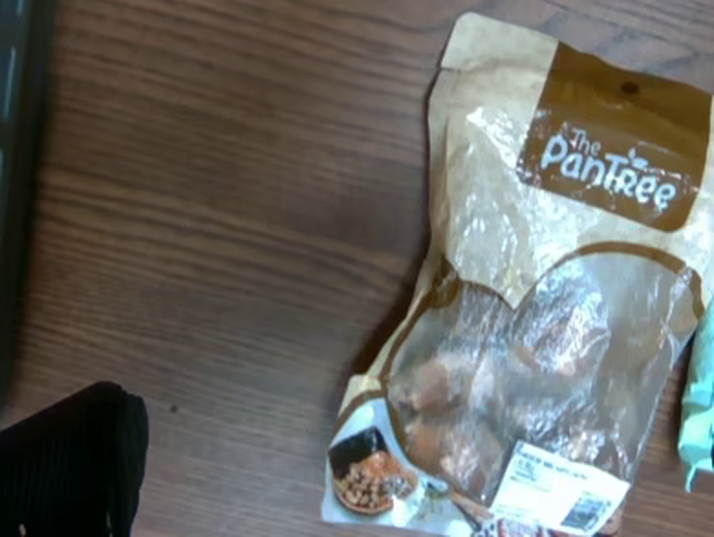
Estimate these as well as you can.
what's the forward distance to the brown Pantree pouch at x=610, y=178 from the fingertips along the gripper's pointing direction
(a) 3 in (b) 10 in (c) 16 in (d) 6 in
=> d
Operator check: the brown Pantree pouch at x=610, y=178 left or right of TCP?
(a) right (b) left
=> a
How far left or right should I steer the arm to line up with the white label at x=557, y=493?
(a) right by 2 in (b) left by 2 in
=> a
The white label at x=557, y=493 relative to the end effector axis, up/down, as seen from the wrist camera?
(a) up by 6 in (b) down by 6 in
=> b
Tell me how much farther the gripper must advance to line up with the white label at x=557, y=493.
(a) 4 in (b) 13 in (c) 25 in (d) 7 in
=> a
